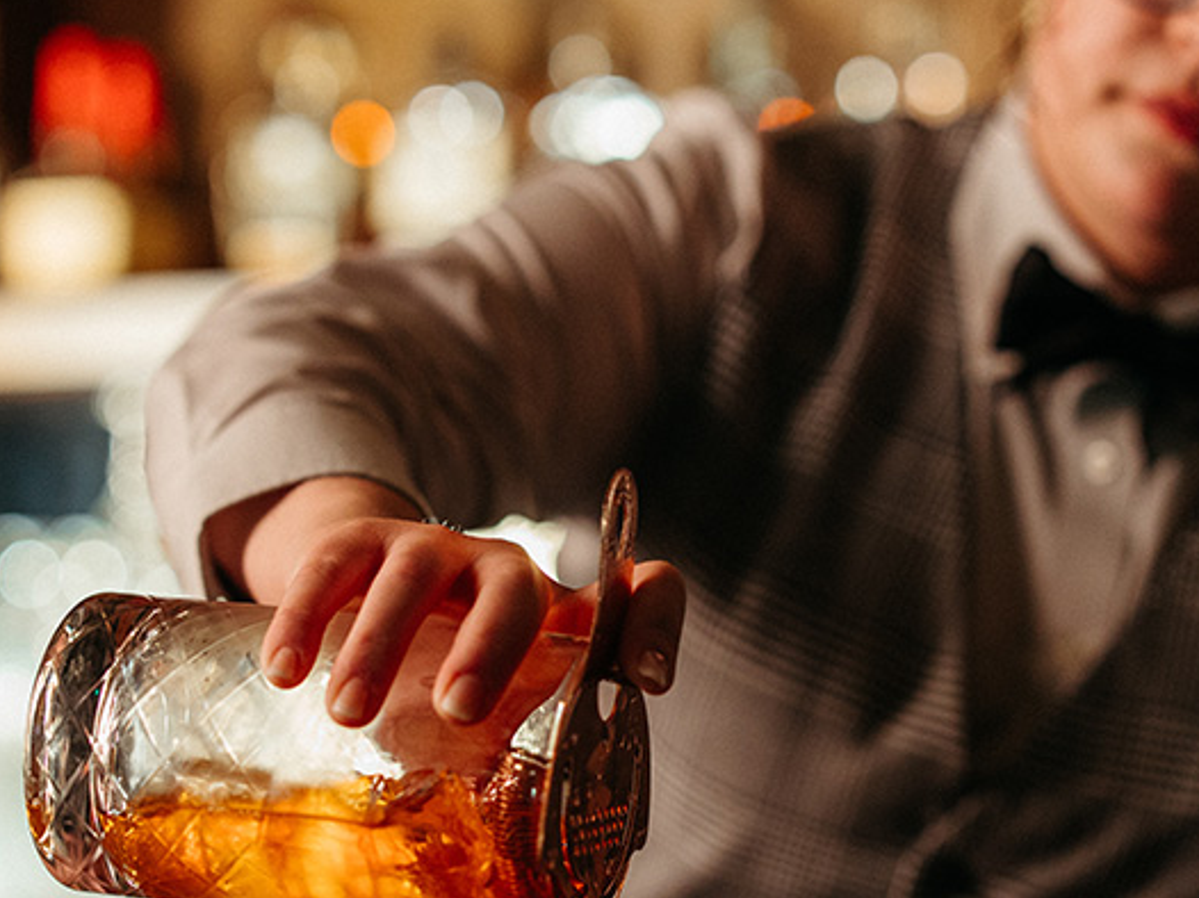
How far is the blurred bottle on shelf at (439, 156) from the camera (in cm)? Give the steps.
Opposite edges: (492, 87), (387, 247)
Physical size: about 21.2 cm
Size in the image = sqrt((492 - 387)^2 + (247 - 87)^2) = 191 px
Focal length: about 2470 px
Distance = focal length * physical size / size in the image = 2470 * 21.2 / 191 = 274.2 cm
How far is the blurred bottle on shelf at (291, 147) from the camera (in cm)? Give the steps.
Opposite edges: (291, 16), (290, 276)
Physical size: about 29.5 cm
Size in the image = sqrt((291 - 290)^2 + (276 - 16)^2) = 260 px
Distance = focal length * physical size / size in the image = 2470 * 29.5 / 260 = 280.2 cm
